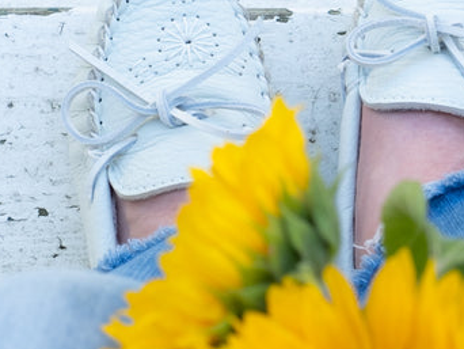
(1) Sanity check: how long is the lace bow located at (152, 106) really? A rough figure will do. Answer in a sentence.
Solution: I'd guess 4 inches.
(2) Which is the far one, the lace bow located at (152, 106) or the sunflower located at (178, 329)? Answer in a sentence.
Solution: My answer is the lace bow.
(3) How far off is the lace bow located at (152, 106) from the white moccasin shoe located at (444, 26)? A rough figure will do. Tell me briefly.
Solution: Somewhere around 6 inches.
